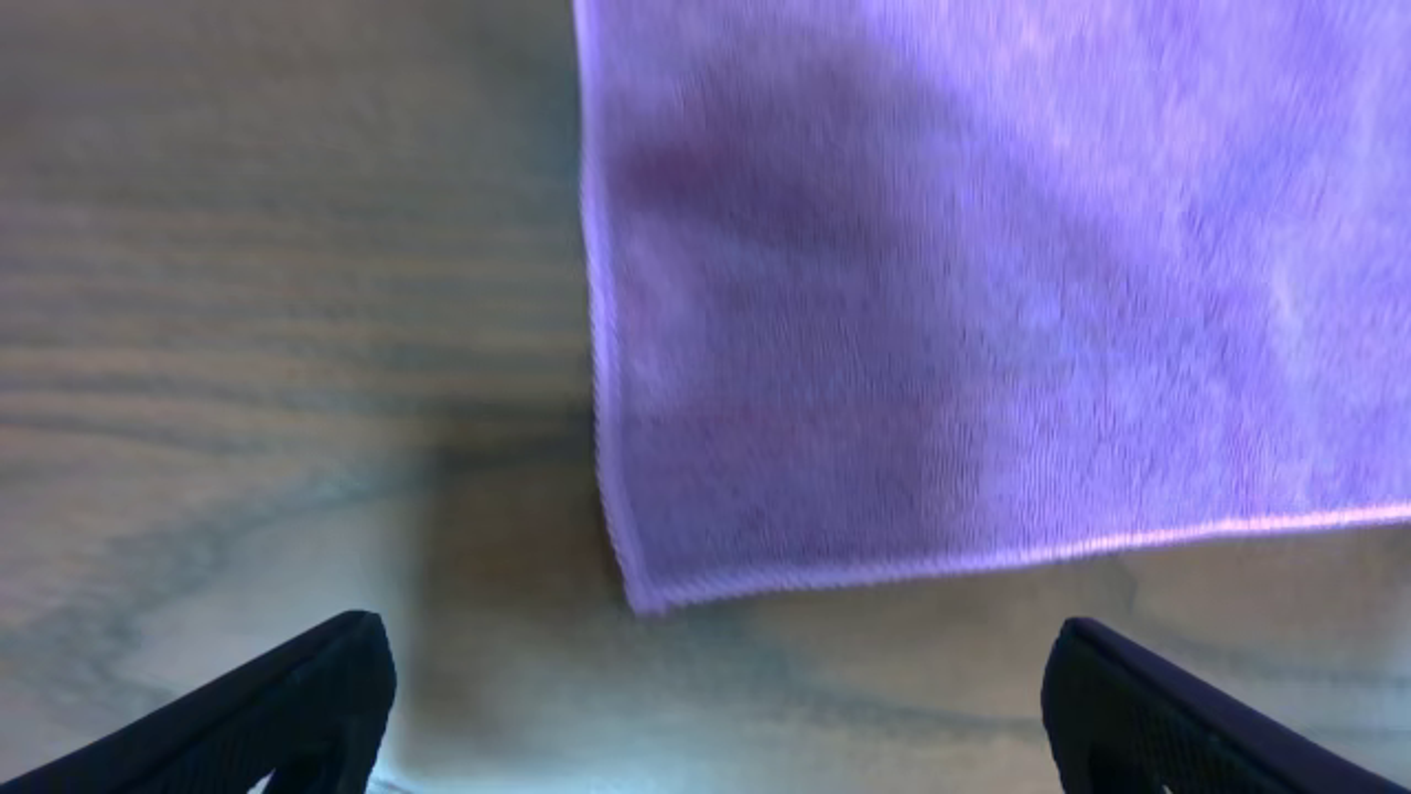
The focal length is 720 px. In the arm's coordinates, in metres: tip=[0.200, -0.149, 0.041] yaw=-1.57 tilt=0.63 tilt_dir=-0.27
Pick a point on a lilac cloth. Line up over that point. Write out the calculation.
Lilac cloth: at (1002, 239)
Spot straight below the gripper: (659, 604)
Offset right in the image ≈ 0.076 m
Offset up in the image ≈ 0.080 m
Image right, in the arm's axes = (cos(yaw), sin(yaw)) = (cos(-1.57), sin(-1.57)) = (0.001, -1.000)
Image up, in the arm's axes = (-sin(yaw), cos(yaw)) = (1.000, 0.001)
Move = offset right × image right + offset up × image up = 0.076 × (0.001, -1.000) + 0.080 × (1.000, 0.001) = (0.080, -0.076) m
New position = tip + move = (0.200, -0.149) + (0.080, -0.076) = (0.280, -0.225) m
Length of the move = √(0.080² + (-0.076)²) = 0.110 m
Lined up to begin with (within 0.02 m)? 0.110 ≥ 0.02, so no
